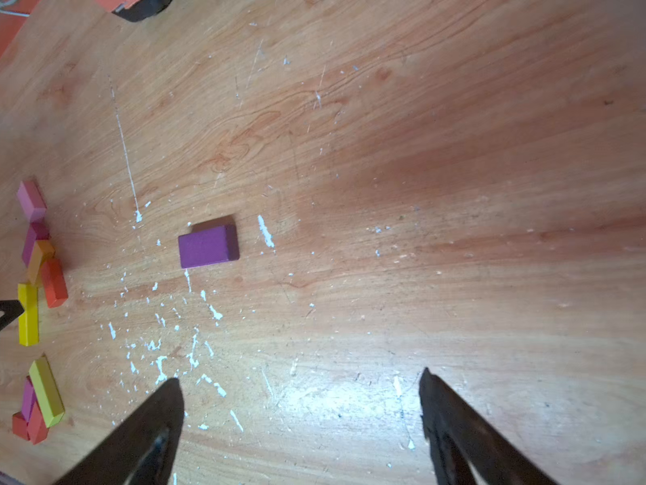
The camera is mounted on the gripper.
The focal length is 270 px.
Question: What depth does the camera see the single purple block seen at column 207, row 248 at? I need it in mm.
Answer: 229 millimetres

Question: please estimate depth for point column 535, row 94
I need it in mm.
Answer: 150 millimetres

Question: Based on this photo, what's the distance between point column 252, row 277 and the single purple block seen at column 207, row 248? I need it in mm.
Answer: 46 millimetres

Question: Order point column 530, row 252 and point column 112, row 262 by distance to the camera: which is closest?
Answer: Point column 530, row 252

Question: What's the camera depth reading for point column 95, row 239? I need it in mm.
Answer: 330 millimetres

